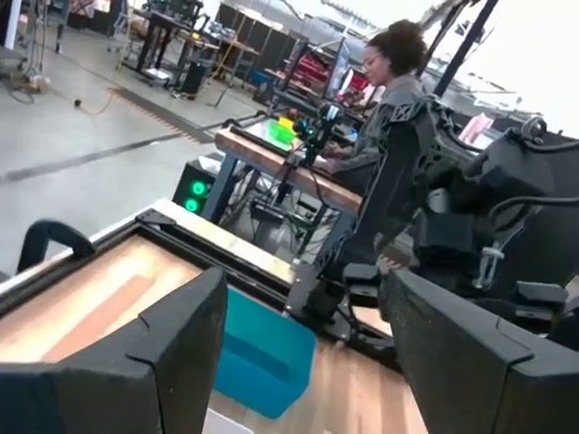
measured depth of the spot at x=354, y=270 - 39.4 centimeters
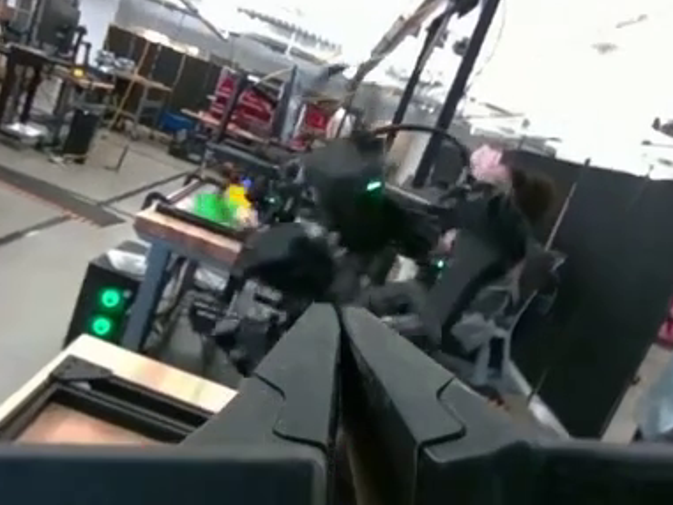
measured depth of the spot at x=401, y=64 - 515.0 centimeters
